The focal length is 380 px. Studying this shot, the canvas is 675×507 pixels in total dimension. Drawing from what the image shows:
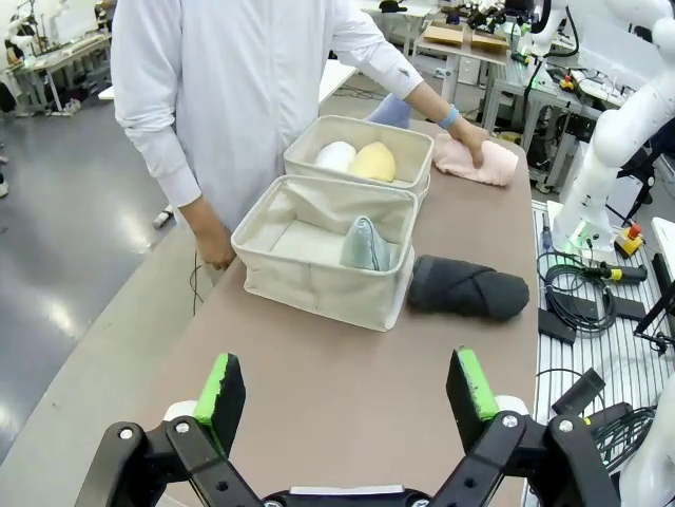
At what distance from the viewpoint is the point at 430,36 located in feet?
6.068

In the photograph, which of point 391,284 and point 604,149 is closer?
point 391,284

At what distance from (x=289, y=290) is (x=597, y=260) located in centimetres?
87.5

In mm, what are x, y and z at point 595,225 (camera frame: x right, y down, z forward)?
(738, -95, 912)

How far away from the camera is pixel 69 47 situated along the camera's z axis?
10.927 ft

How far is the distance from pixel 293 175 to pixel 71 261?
1.960 meters

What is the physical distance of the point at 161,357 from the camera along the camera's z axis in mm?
1531

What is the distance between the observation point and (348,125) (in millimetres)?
870

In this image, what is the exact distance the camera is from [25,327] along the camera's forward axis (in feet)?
5.191

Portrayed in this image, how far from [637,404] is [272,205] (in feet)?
3.078

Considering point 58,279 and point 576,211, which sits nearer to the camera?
point 576,211

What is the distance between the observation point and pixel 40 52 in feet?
10.691

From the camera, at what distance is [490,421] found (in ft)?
0.312

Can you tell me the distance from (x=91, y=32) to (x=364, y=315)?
5323 mm

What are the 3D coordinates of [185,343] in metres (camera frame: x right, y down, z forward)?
(-0.256, 0.144, 0.602)

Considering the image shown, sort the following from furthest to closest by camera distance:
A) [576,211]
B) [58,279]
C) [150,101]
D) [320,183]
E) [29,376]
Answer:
[58,279]
[29,376]
[576,211]
[320,183]
[150,101]

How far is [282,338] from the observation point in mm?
616

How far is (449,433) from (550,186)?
7.426ft

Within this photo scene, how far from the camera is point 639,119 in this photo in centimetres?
66.1

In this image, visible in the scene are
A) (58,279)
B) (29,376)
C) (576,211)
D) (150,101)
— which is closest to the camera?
(150,101)

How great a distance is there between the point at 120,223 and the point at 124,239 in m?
0.178

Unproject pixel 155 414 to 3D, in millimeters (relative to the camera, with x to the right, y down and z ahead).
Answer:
(-280, 241, 512)

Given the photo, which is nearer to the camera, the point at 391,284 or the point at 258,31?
the point at 391,284
